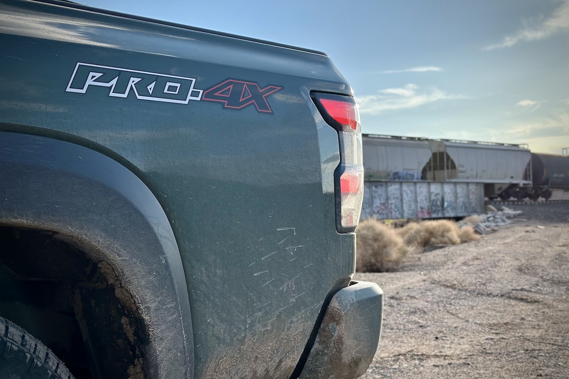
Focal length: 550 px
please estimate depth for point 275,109 About 1.55 m
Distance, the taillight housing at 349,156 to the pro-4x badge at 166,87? About 0.55 m
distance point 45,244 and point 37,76 About 0.45 m
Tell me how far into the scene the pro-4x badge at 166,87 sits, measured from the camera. About 1.51 m
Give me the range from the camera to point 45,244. About 1.50 m
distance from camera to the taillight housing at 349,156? About 1.59 m
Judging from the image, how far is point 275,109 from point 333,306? About 0.58 m
